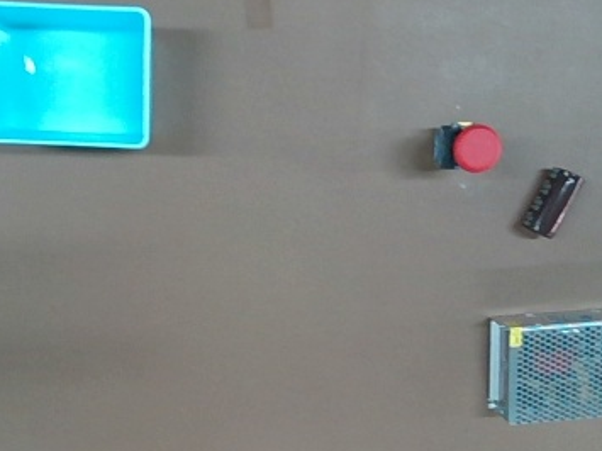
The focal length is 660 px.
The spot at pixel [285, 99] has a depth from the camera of 61 centimeters.
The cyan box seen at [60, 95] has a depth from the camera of 58 centimeters.
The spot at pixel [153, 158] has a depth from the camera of 60 centimeters.
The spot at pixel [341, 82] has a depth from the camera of 61 centimeters.
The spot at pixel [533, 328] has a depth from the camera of 63 centimeters.
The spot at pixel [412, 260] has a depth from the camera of 64 centimeters.
